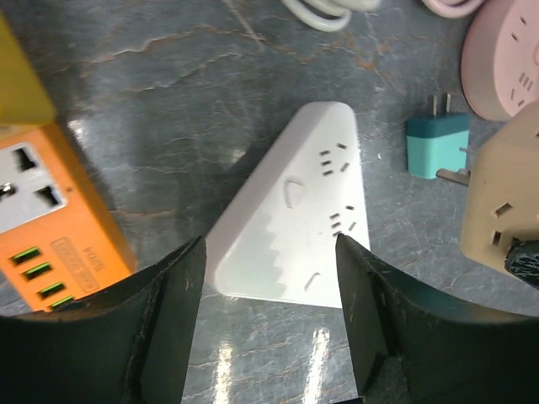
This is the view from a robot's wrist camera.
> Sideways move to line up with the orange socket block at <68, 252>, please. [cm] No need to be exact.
Left by 10 centimetres
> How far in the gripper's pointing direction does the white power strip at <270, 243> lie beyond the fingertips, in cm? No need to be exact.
2 centimetres
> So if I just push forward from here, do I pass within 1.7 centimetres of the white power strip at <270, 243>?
Nope
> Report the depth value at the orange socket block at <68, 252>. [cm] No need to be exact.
17 centimetres
